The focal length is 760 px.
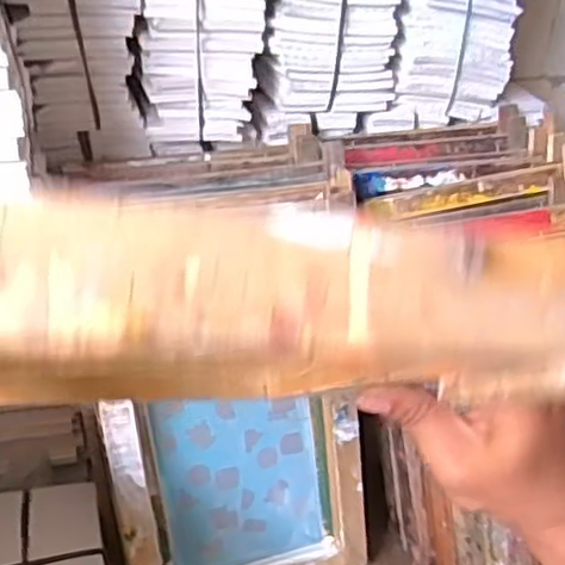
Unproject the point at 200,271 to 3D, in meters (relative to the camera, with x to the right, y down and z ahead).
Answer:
(-0.019, -0.002, 0.192)

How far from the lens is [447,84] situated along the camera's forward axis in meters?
1.224

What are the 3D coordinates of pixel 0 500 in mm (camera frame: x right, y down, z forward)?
(-372, 292, 1044)

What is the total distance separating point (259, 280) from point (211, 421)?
79.5 cm

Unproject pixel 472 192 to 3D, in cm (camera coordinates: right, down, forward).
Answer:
(27.7, -12.9, 109.9)

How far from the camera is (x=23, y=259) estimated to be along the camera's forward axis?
0.598ft

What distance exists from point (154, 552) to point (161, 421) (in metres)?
0.165

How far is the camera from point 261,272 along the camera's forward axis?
7.69 inches

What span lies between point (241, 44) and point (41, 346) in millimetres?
975

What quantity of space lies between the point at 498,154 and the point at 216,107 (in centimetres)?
44.1

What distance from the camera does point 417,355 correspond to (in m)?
0.201

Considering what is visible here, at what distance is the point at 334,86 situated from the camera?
3.861 feet

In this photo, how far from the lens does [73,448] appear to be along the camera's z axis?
110.0 cm

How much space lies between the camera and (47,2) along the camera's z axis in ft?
3.311

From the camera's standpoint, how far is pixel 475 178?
3.657 ft

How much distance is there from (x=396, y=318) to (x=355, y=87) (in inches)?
40.81

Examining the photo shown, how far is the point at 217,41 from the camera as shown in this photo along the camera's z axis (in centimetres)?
108.0
